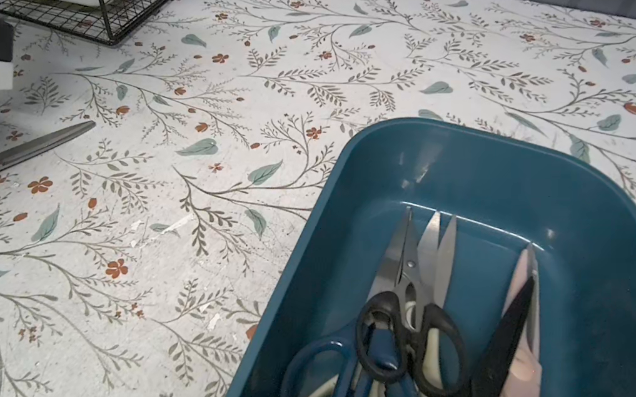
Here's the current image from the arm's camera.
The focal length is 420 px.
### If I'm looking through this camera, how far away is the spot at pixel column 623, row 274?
About 21.7 centimetres.

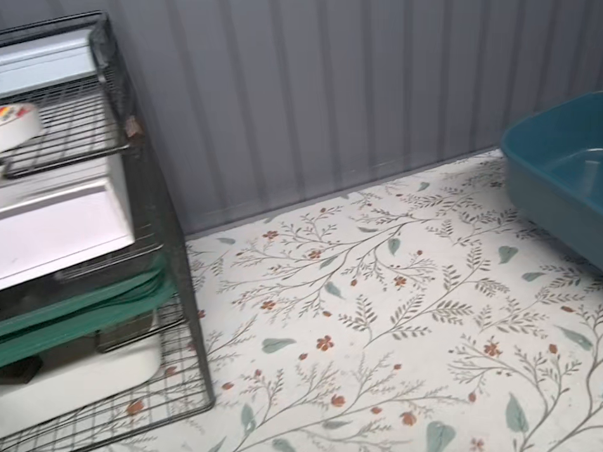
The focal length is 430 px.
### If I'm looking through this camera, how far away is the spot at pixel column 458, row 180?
About 58.3 centimetres.

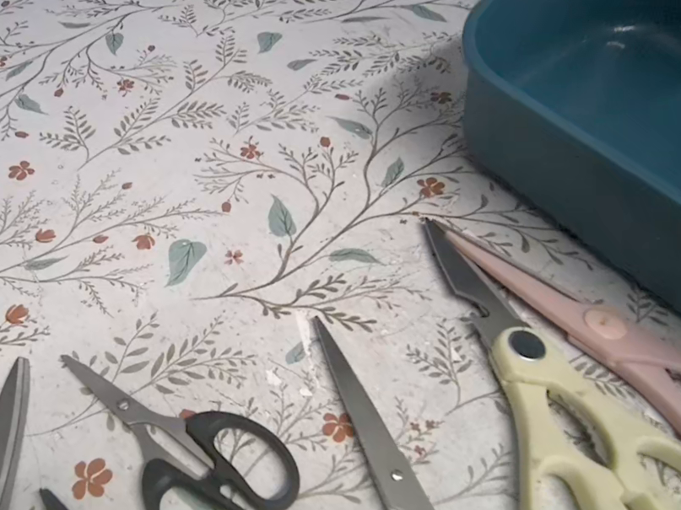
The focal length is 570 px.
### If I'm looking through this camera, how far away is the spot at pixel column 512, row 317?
About 29.5 centimetres.

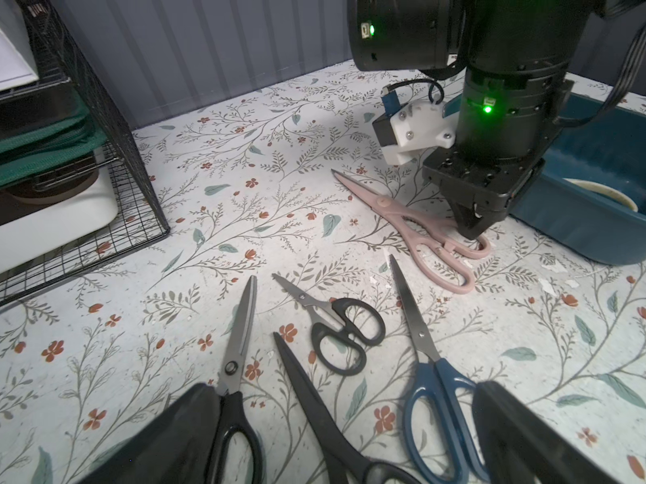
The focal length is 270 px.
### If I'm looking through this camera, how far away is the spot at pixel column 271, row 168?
About 37.2 centimetres.

